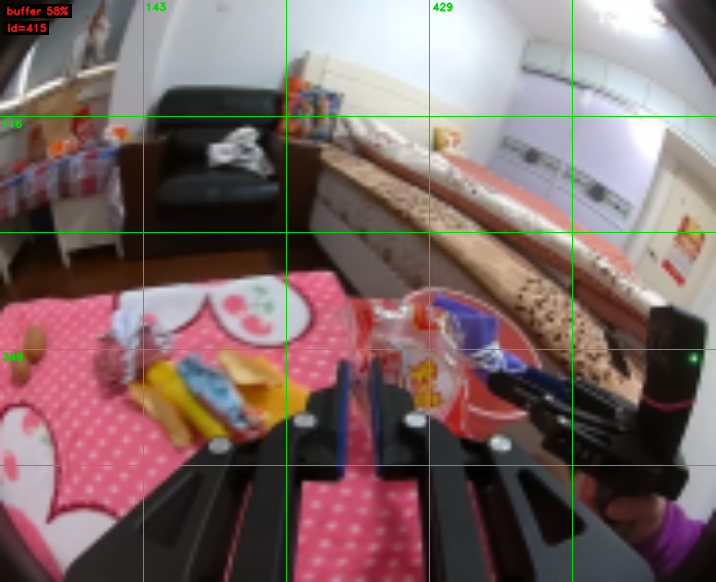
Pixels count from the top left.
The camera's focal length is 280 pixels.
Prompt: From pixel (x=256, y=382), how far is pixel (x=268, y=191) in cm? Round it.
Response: 107

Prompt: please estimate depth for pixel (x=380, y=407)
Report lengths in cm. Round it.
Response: 9

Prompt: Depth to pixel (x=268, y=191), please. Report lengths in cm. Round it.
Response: 109

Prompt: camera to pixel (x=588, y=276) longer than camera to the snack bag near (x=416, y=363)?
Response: Yes

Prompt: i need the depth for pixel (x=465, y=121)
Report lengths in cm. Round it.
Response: 208

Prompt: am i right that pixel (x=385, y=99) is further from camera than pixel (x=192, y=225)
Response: Yes

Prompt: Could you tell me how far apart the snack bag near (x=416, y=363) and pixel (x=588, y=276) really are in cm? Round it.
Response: 74

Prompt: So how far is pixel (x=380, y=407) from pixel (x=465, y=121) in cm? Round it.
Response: 278

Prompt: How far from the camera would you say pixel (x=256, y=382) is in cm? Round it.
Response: 21

